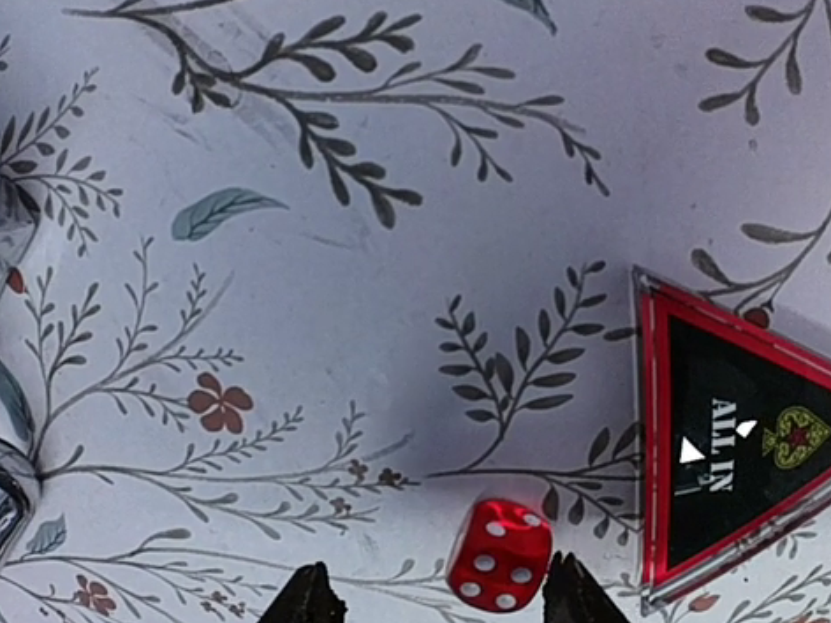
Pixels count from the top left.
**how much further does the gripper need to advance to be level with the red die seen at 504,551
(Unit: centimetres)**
0.7cm

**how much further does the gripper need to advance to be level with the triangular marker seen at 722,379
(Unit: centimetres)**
1.5cm

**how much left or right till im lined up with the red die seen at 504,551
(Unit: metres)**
right 0.012m

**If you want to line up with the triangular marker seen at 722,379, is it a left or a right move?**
right

